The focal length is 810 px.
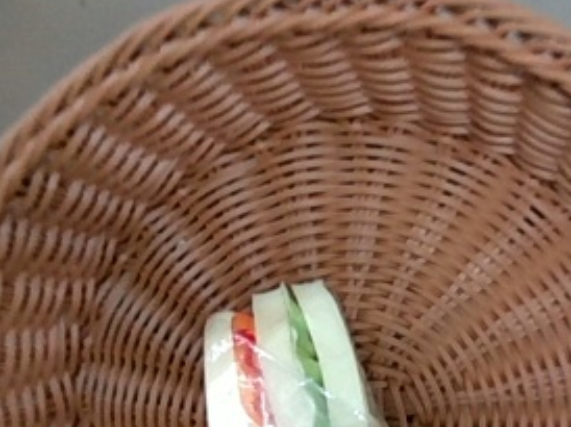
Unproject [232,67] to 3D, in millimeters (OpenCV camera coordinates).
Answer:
(-16, -47, 276)

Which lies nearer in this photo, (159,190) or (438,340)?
(438,340)

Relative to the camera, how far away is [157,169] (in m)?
0.30

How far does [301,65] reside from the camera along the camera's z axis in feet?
0.91

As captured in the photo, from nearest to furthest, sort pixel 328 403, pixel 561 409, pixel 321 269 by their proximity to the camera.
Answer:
1. pixel 328 403
2. pixel 561 409
3. pixel 321 269

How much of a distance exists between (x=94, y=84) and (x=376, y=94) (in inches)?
3.60

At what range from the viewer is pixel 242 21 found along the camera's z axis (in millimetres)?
263

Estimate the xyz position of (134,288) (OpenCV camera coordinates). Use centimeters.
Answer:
(-5.6, 2.9, 31.5)

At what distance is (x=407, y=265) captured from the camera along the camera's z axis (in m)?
0.29

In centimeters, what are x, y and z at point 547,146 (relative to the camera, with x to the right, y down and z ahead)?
(8.8, -2.3, 26.8)

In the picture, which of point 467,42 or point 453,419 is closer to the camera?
point 467,42

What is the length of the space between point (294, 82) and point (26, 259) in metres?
0.11

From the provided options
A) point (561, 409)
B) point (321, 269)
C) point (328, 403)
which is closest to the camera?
point (328, 403)

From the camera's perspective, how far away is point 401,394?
0.29m

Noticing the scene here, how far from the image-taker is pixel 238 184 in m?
0.31

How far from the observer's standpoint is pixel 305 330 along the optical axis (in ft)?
0.86

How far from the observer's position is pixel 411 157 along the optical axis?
0.961ft

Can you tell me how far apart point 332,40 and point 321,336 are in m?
0.09

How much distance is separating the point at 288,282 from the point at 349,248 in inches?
1.01

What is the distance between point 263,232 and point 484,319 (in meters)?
0.09

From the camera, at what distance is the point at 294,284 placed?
0.30 meters

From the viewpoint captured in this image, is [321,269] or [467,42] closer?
[467,42]

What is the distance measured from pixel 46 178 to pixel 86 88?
3.4 centimetres
